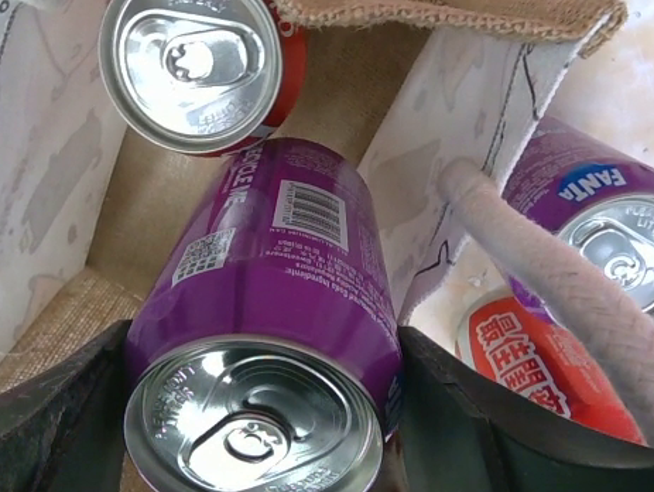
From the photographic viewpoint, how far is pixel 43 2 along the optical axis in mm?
132

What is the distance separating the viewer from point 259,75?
158 mm

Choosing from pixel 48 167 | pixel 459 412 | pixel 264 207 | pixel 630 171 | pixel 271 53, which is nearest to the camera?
pixel 459 412

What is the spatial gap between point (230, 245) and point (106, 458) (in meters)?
0.049

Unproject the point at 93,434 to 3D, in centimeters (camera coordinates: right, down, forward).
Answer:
(-4.1, 3.3, 9.4)

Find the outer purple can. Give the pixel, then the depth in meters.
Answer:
(585, 197), 0.185 meters

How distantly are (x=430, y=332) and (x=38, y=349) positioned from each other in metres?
0.213

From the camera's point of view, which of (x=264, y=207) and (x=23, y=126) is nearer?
(x=264, y=207)

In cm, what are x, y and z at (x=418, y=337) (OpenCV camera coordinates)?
(2.1, 2.1, 12.9)

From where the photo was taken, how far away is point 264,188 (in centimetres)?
14.4

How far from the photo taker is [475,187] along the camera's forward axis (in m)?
0.139

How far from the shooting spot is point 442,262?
162 mm

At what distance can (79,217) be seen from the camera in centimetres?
26.2

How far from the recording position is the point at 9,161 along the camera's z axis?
173 mm

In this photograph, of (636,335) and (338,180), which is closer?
(636,335)

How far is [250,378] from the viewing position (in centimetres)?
10.5

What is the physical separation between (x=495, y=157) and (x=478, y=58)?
47mm

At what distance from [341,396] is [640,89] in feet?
0.814
